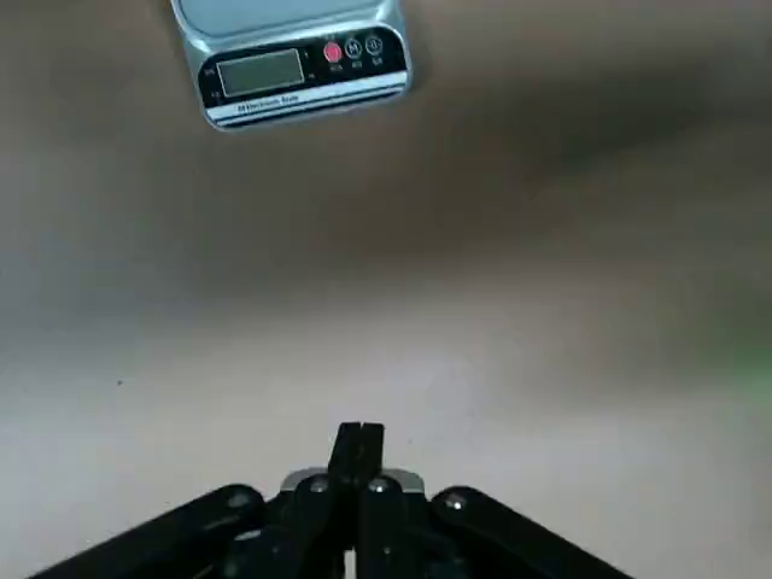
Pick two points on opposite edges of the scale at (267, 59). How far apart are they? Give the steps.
True span ≈ 14.8 cm
Edge pixels: (189, 67), (405, 30)
Apparent span = √((405 - 189)² + (67 - 30)²) = 219 px
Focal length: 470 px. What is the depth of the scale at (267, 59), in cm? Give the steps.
Depth = focal length · true span / apparent span = 470 · 14.8 / 219 = 31.8 cm
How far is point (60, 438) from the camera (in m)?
0.348
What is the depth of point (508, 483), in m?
0.412
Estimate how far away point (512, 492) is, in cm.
41.4
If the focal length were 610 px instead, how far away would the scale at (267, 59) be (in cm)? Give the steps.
Depth = focal length · true span / apparent span = 610 · 14.8 / 219 = 41.2 cm
